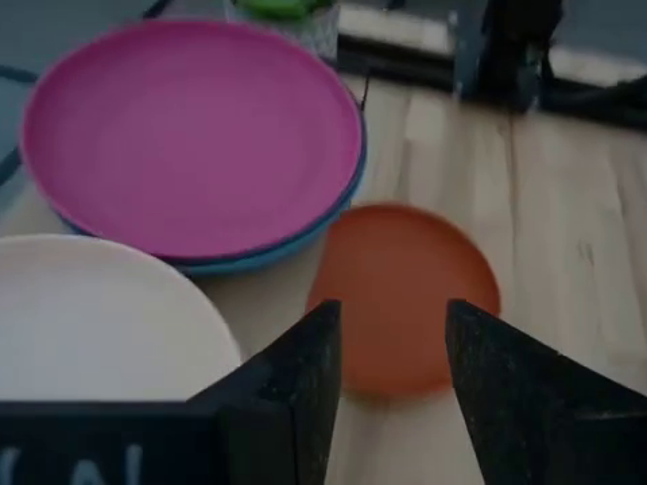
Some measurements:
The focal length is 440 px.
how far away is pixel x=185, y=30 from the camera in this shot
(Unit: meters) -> 0.305 m
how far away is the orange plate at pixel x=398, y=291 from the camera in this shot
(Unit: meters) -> 0.417 m
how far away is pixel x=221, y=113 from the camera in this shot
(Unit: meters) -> 0.297 m
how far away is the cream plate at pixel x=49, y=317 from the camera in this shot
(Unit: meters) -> 0.227 m
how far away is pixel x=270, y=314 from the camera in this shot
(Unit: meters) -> 0.248 m
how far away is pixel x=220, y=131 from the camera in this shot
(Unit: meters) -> 0.289 m
